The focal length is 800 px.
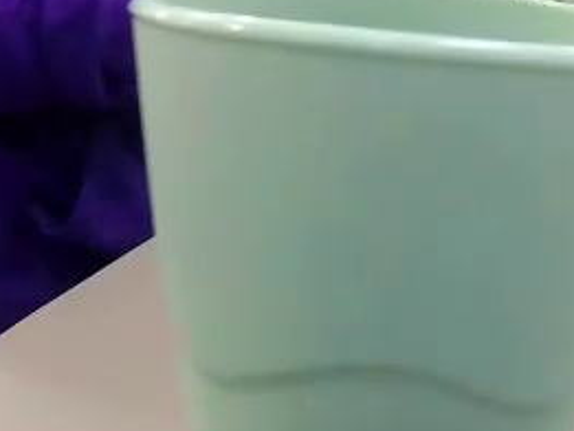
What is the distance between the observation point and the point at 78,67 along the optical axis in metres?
0.518

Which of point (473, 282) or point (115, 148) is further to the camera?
point (115, 148)

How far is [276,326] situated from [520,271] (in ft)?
0.110

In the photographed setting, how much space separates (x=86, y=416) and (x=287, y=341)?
203 millimetres

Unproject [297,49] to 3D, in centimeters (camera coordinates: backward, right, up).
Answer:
(-9.0, 0.1, 1.9)

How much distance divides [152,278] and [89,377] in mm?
93

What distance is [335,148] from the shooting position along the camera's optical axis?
9.3 cm

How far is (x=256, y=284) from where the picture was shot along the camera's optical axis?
107 millimetres

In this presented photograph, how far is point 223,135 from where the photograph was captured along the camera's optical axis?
101mm

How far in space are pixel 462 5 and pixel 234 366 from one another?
92 millimetres

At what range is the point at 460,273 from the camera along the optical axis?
3.84 inches

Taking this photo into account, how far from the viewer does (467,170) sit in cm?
9.1

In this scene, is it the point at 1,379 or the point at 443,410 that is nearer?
the point at 443,410

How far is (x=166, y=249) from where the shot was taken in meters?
0.123

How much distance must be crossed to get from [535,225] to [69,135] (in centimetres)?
53.3

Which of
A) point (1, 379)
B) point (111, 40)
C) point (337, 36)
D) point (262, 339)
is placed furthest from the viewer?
point (111, 40)

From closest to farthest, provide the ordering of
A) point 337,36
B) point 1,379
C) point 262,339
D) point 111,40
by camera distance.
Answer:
point 337,36, point 262,339, point 1,379, point 111,40

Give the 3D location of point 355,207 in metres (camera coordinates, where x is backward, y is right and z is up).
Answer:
(-0.095, 0.008, 0.001)

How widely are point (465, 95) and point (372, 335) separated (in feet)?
0.112

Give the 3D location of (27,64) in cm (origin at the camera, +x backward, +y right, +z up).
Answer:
(-51.1, -17.4, 10.2)

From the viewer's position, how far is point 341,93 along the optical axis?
90mm

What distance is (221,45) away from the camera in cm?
9.5
